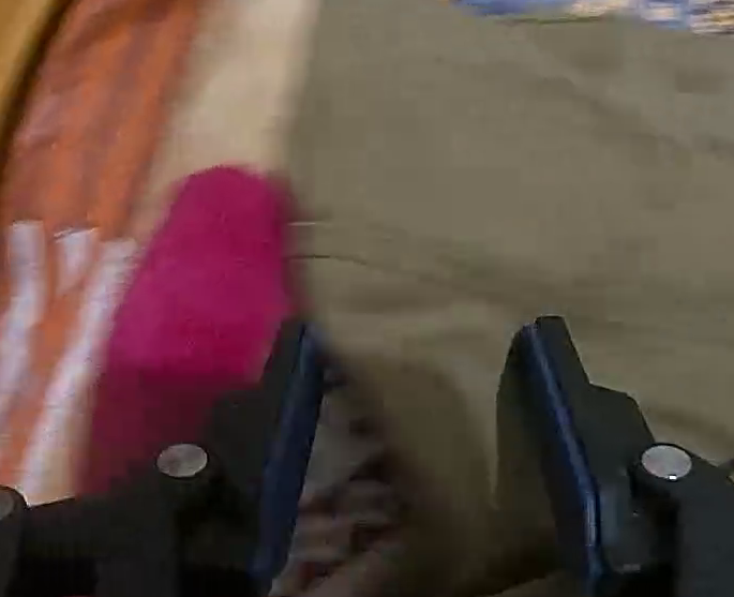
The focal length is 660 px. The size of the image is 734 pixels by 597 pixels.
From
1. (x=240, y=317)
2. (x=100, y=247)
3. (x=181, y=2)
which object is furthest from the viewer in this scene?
(x=181, y=2)

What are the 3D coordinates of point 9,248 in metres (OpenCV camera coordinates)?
(-0.135, -0.013, 0.221)

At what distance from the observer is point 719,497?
0.071 meters

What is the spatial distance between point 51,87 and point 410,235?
17.7cm

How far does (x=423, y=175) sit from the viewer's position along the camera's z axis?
0.484ft

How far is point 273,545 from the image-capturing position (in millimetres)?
77

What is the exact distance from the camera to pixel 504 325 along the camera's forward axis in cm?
13.7

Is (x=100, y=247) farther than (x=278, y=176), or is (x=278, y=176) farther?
(x=100, y=247)

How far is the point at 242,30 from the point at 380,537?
0.512 feet

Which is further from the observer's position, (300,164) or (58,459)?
(58,459)

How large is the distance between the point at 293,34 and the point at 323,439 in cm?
12.0

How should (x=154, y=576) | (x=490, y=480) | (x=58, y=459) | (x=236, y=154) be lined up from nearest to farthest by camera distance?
(x=154, y=576), (x=490, y=480), (x=236, y=154), (x=58, y=459)

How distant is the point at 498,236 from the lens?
0.462 ft

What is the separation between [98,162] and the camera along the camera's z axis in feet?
0.783

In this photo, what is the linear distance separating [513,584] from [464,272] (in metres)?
0.067

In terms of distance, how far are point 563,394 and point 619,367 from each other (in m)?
0.042

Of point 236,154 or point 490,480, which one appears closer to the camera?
point 490,480

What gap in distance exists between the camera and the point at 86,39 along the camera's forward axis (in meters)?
0.247

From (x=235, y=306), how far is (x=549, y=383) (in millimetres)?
79

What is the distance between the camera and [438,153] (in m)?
0.148

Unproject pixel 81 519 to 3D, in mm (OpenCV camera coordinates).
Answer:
(-36, 29, 75)

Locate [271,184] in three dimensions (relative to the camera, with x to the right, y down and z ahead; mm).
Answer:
(-24, -28, 163)

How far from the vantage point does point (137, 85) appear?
255 mm
